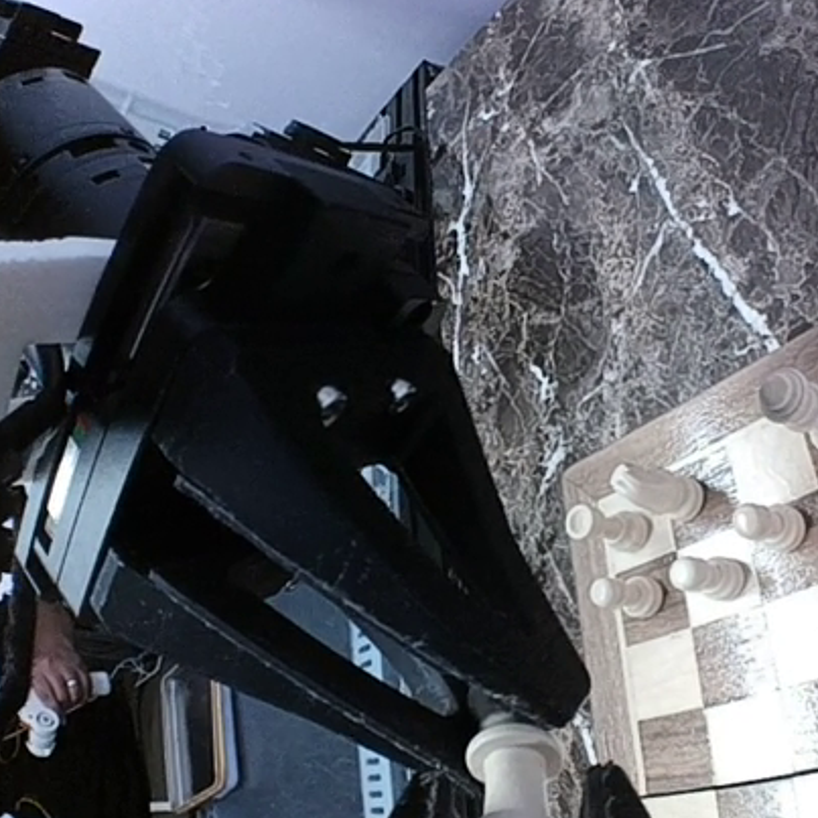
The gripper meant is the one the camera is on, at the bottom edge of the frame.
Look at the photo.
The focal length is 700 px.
1. In which direction and by how much should the end effector translate sideways to align with the white rook at x=670, y=494 in inches?
right 2.1
2. do i go right to grab the board at x=729, y=697?
yep
